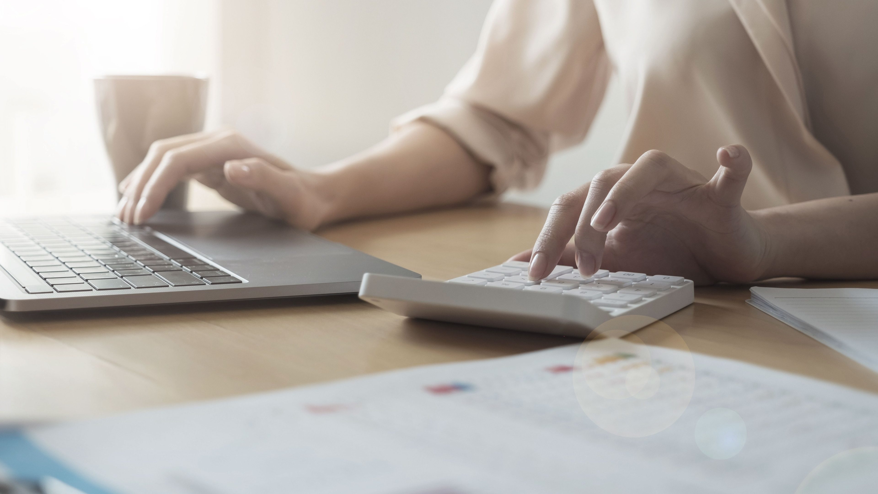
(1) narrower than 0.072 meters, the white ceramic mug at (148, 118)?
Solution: no
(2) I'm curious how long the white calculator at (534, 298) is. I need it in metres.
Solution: 0.169 meters
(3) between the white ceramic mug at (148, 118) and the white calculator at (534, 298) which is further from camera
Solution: the white ceramic mug
